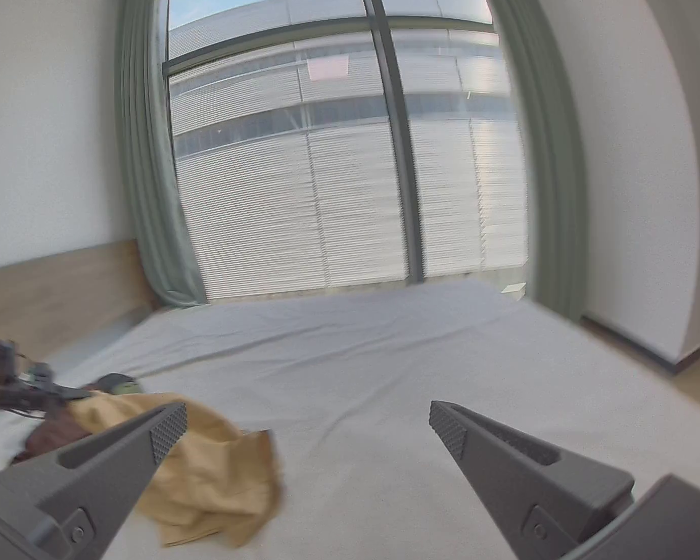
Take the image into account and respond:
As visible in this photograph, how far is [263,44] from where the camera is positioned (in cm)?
122.5

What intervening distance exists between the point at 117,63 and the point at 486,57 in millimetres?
2415

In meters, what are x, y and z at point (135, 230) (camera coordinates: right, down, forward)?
(-1.288, -0.301, 1.241)

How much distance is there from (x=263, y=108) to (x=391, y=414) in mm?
1647

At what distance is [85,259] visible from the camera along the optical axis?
86.9cm

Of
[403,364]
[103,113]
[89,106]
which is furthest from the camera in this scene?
[103,113]

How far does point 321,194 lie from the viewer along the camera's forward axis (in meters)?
1.47

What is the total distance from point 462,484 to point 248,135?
1744 millimetres

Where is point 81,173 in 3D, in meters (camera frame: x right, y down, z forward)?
(-1.388, -0.569, 0.866)

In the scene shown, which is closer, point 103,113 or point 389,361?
point 389,361

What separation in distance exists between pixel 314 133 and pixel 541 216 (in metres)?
1.39

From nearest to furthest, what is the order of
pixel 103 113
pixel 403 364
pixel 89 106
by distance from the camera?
1. pixel 403 364
2. pixel 89 106
3. pixel 103 113

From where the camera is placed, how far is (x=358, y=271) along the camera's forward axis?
5.243 feet

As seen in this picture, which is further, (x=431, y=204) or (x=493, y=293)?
(x=431, y=204)

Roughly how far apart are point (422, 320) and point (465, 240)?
2.426 ft

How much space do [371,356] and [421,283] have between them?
771 millimetres

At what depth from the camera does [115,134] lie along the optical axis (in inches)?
43.25

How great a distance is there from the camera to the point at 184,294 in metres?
1.41

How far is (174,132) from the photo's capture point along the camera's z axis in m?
1.29

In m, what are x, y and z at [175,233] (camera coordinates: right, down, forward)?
(-1.004, -0.272, 1.295)

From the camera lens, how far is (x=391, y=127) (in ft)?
4.45

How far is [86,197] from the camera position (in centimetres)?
91.1

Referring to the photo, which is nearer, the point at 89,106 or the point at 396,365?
the point at 396,365
